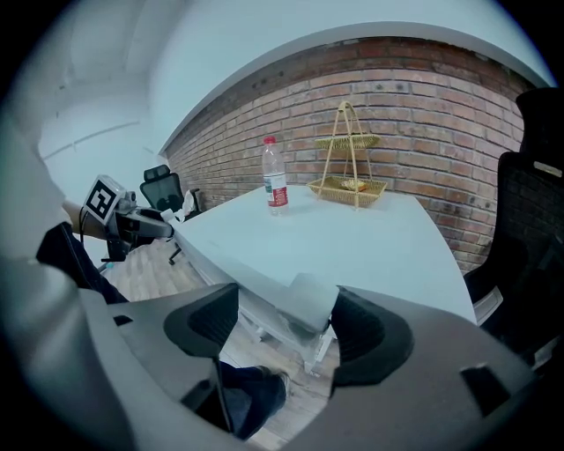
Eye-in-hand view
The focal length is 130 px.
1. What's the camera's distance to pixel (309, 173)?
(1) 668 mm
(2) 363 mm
1
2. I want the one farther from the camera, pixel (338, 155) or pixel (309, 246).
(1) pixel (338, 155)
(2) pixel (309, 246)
1
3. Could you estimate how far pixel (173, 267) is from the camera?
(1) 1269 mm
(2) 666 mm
1
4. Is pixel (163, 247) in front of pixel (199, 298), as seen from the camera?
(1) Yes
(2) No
2
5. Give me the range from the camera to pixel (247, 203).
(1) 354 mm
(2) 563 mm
2
